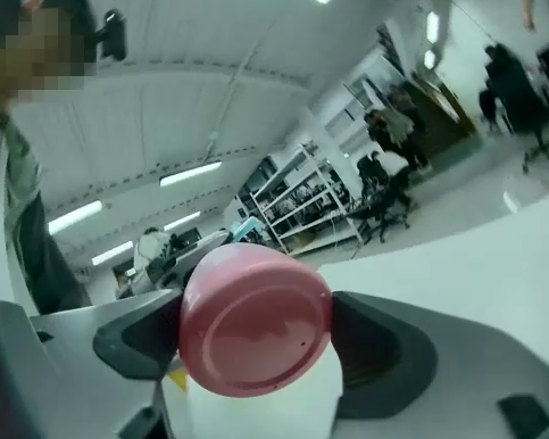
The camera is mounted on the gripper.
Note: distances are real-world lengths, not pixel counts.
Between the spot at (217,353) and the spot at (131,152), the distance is 289.5 cm.
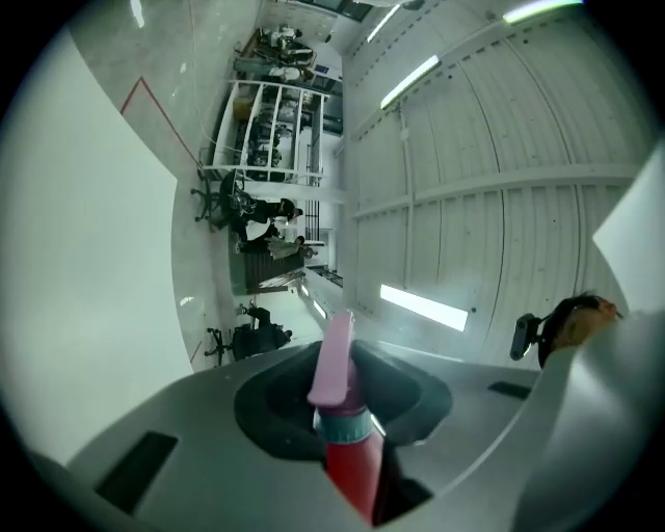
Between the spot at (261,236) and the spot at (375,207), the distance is 231.1 cm.
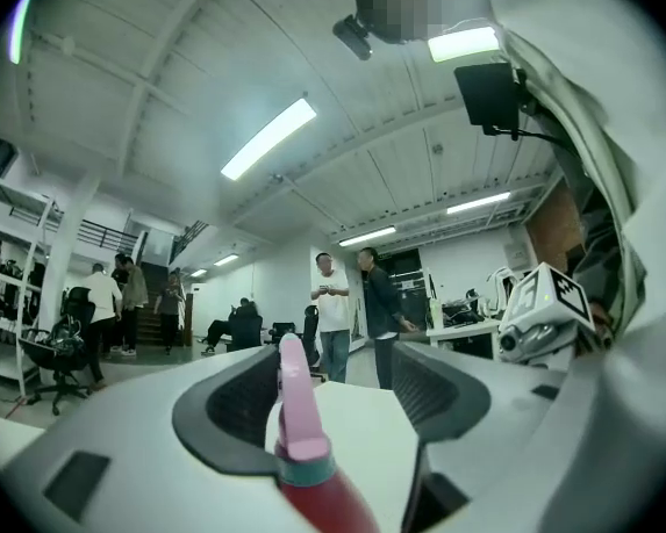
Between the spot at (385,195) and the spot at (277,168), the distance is 174.0 cm.
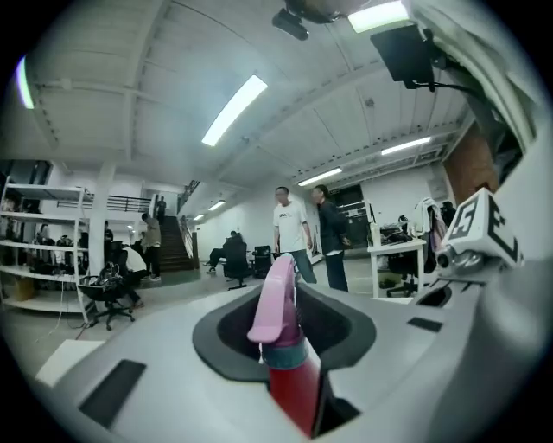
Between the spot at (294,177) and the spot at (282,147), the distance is 135.0 cm.
